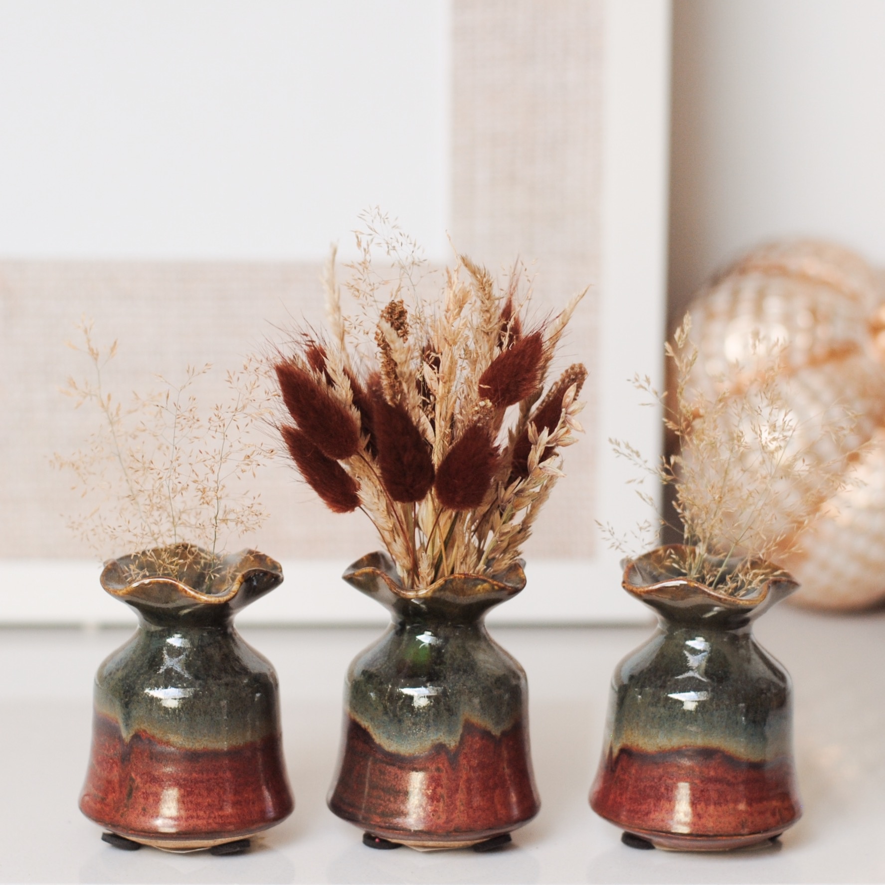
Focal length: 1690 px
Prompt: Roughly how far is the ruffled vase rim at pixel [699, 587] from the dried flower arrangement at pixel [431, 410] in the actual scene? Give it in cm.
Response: 9.5cm.

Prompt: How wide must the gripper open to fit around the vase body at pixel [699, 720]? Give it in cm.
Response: 5.5cm.

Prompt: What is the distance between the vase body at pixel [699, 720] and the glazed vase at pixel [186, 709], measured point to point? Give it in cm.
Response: 15.2cm.

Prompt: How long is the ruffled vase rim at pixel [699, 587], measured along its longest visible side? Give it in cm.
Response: 5.1cm.

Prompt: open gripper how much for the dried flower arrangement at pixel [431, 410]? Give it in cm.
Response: 9.0cm.

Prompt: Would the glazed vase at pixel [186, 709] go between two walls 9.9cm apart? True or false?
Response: True.

